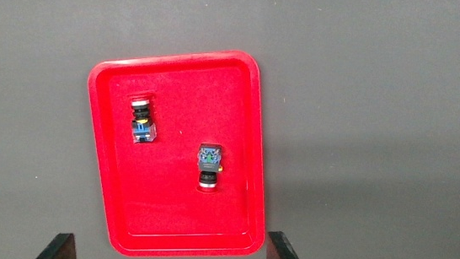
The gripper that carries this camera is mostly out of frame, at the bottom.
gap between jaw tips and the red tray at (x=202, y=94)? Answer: 14.8 in
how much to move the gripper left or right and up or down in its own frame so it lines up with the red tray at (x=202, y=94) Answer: right: 1.0 in and up: 3.4 in
